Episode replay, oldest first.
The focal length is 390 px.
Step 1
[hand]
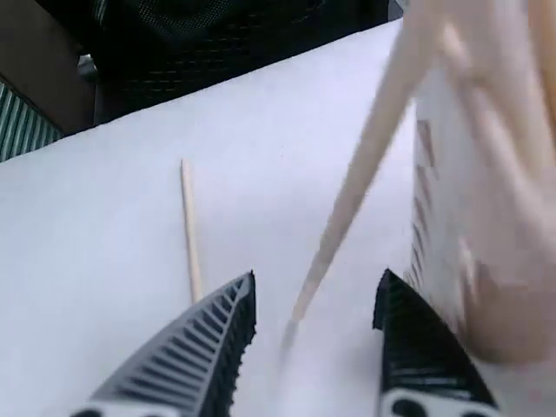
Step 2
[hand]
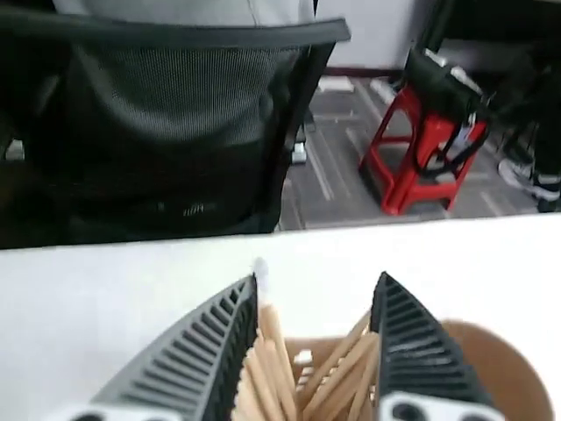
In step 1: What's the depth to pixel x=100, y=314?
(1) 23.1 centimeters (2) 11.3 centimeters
(1) 23.1 centimeters
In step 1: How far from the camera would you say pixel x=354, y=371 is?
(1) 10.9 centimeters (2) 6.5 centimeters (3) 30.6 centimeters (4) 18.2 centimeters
(4) 18.2 centimeters
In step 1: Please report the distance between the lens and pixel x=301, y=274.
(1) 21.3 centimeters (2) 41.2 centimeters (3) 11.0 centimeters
(1) 21.3 centimeters
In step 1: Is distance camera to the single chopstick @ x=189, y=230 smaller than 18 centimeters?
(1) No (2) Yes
(1) No
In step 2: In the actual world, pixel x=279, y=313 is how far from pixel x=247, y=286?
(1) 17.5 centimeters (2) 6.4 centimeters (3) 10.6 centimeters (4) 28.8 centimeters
(4) 28.8 centimeters
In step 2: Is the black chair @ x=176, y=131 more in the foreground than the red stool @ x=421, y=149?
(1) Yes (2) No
(1) Yes
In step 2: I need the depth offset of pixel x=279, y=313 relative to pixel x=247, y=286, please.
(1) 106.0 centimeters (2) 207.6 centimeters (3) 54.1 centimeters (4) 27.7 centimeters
(4) 27.7 centimeters
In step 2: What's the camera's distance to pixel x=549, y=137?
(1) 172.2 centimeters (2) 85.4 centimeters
(1) 172.2 centimeters
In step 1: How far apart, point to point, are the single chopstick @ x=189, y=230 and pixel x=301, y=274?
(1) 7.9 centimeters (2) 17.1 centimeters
(1) 7.9 centimeters
